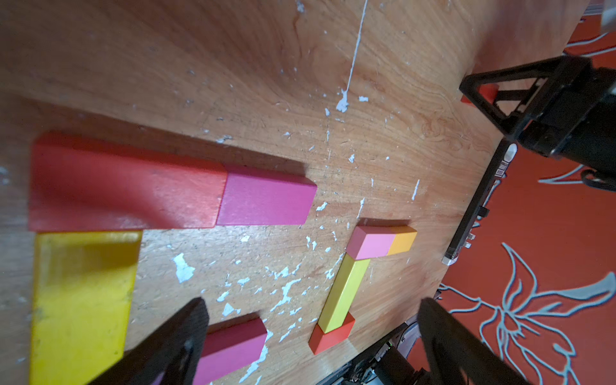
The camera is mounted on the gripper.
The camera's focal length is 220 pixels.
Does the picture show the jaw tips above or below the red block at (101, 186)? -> Below
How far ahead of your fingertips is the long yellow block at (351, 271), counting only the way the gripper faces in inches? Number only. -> 3.8
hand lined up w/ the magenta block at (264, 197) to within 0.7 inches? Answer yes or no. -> No
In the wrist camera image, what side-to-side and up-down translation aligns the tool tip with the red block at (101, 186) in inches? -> left by 3.0, then up by 2.1
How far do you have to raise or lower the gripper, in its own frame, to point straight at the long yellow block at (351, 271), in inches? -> down by 3.3
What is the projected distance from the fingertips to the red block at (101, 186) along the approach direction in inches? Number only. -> 0.3
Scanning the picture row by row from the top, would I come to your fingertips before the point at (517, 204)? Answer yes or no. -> No
